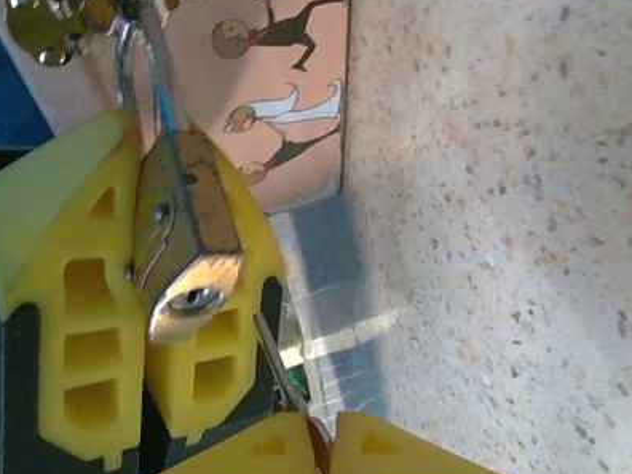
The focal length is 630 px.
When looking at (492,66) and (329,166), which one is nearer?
(492,66)

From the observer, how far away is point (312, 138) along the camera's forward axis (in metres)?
0.209

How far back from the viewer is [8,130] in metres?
0.724

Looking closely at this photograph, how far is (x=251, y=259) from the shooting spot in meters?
0.127

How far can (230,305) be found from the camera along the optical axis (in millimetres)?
126

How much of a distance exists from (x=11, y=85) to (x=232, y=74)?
66.3 centimetres

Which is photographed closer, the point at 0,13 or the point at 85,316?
the point at 85,316

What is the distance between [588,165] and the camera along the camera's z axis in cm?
9.7

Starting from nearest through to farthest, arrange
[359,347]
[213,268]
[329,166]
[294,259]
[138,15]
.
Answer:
[213,268] → [138,15] → [329,166] → [359,347] → [294,259]

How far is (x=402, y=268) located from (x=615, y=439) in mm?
95

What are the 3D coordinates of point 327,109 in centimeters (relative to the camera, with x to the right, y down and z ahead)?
(0.4, -4.1, 20.0)

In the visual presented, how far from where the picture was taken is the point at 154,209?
10.7 cm

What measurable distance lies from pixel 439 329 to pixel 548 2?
0.112 meters

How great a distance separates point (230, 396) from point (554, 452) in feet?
0.239

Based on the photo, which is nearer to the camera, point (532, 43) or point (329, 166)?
point (532, 43)

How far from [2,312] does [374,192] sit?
12.6cm

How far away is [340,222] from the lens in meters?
0.263

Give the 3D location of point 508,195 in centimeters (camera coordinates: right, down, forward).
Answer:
(3.8, -0.8, 12.3)

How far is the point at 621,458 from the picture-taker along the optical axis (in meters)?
0.114

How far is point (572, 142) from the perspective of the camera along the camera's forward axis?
99 millimetres

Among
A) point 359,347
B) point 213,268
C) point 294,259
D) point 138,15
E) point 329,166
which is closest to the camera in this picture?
point 213,268

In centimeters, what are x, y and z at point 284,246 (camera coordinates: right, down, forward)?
(-2.2, 0.6, 44.0)

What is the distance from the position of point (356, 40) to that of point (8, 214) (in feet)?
0.348
